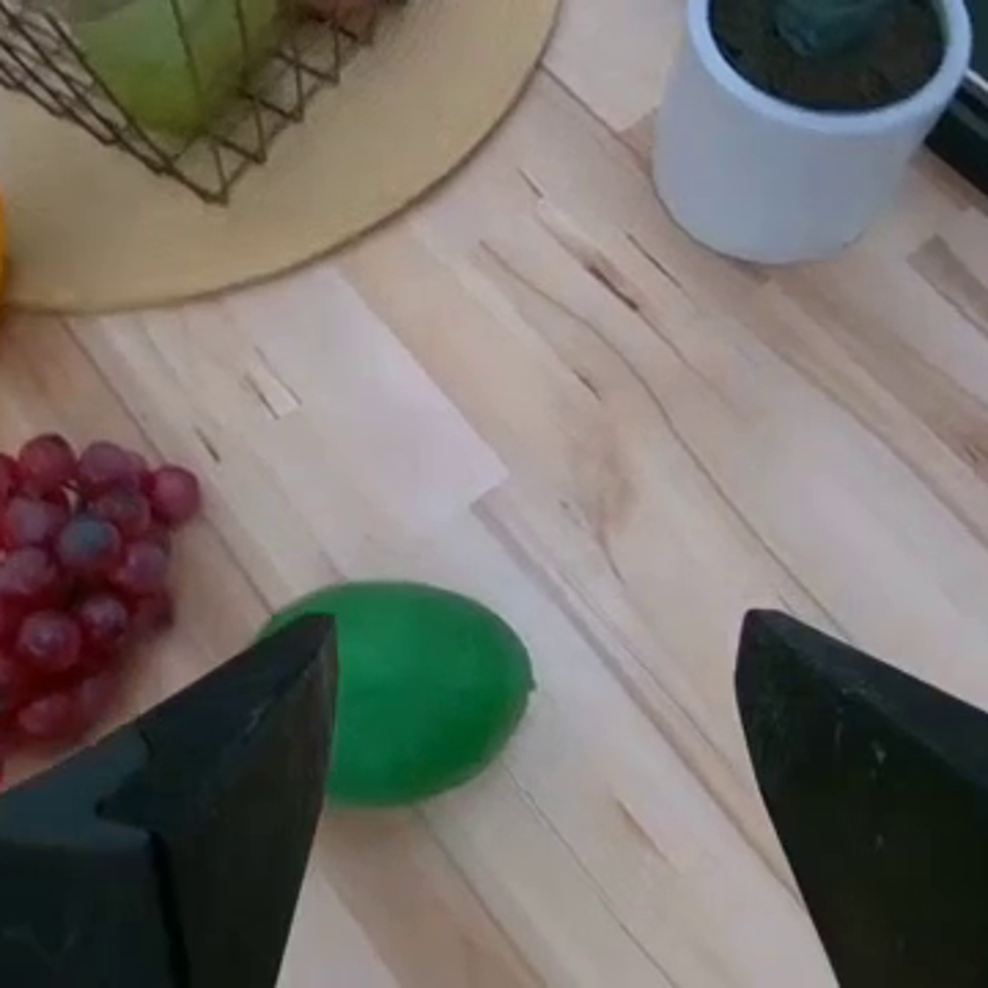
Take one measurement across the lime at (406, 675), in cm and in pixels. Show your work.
Physical size ≈ 6.1 cm
Edge pixels: (367, 583), (453, 785)
Size in the image = √((453 - 367)² + (785 - 583)²) = 220 px
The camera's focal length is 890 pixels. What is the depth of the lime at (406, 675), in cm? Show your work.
Distance = focal length × physical size / size in the image = 890 × 6.1 / 220 = 24.7 cm
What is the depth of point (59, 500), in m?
0.291
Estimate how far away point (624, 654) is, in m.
0.300
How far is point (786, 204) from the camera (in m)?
0.319
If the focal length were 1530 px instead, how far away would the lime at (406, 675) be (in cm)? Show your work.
Distance = focal length × physical size / size in the image = 1530 × 6.1 / 220 = 42.4 cm
